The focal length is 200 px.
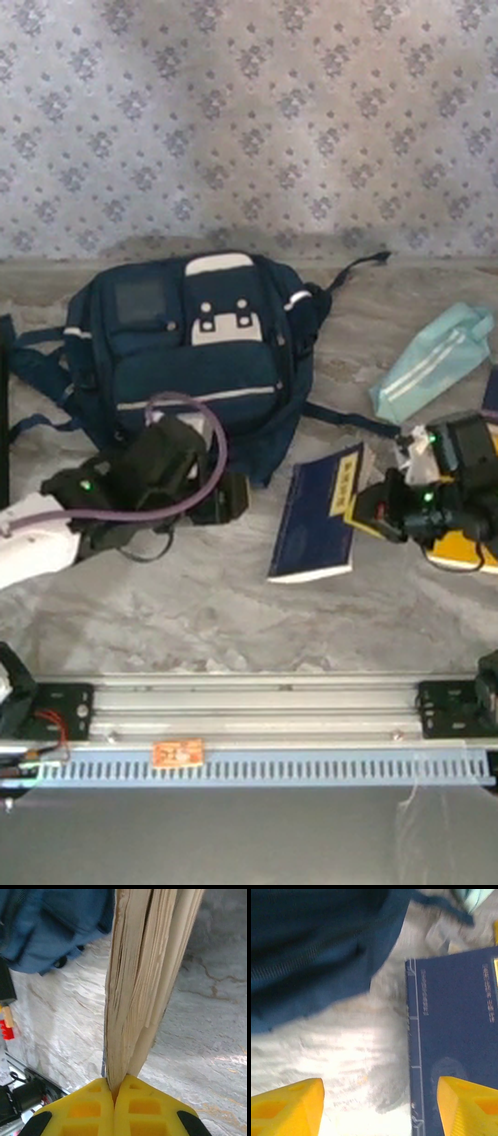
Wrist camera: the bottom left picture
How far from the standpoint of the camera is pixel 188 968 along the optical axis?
0.17 m

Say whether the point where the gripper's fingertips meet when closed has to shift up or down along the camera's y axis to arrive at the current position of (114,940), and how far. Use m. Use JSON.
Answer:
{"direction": "up", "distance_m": 0.060}

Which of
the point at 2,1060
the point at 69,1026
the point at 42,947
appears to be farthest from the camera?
the point at 2,1060

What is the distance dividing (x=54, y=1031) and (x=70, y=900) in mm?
257

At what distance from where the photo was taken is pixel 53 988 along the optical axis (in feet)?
1.13

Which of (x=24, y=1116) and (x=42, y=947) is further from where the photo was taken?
(x=24, y=1116)

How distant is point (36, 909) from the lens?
19.0 cm

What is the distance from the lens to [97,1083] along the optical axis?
84 millimetres

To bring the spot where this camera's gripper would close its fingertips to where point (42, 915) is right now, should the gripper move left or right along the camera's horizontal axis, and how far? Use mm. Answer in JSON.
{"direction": "left", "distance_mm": 77}

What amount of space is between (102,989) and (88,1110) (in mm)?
194

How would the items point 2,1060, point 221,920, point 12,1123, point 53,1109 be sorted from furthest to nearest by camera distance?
1. point 2,1060
2. point 12,1123
3. point 221,920
4. point 53,1109

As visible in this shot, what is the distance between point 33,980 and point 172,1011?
0.32m

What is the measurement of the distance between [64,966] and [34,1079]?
1.142ft

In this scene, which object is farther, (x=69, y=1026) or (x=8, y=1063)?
(x=8, y=1063)

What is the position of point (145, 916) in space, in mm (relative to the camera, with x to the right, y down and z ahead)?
(7, -31, 65)

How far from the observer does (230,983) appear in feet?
0.50

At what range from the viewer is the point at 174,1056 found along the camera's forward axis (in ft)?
0.67

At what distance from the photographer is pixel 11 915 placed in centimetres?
19.8

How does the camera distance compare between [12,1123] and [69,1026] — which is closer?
[69,1026]

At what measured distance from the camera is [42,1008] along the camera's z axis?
40.0cm

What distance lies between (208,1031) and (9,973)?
0.48 metres

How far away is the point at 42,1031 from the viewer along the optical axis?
0.43 meters

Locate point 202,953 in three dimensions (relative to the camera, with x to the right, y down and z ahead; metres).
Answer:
(0.062, -0.047, 0.162)

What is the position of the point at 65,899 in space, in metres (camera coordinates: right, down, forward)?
(-0.054, -0.106, 0.184)

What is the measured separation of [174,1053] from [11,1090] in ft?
1.40

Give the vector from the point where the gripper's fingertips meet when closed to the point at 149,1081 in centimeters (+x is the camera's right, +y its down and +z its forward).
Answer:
(3.4, 4.4, 14.1)

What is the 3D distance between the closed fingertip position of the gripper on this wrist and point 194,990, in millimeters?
116
